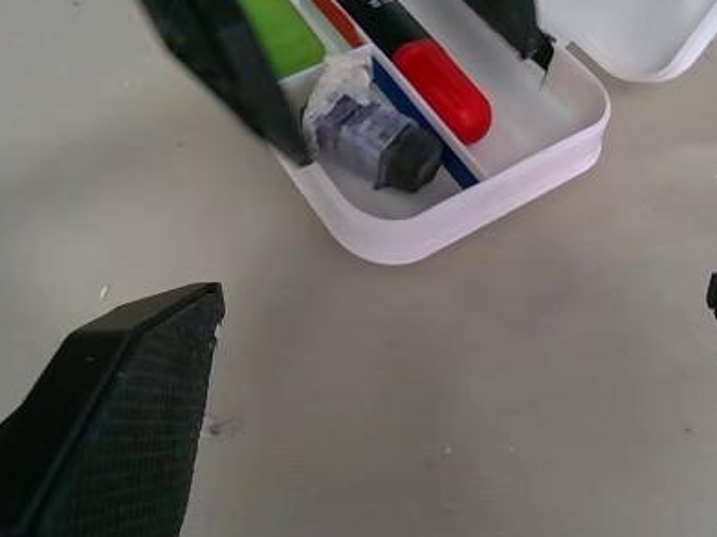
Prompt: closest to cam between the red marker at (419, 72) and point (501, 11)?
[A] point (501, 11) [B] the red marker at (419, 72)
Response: A

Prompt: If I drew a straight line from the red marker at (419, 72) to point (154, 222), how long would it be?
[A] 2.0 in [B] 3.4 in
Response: B

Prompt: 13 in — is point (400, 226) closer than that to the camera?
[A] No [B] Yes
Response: B

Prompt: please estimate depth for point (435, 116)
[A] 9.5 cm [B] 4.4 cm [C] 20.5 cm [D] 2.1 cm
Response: C

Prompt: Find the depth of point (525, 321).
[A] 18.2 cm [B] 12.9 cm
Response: A

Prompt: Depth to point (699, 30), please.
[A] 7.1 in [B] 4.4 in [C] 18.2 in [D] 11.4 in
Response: A

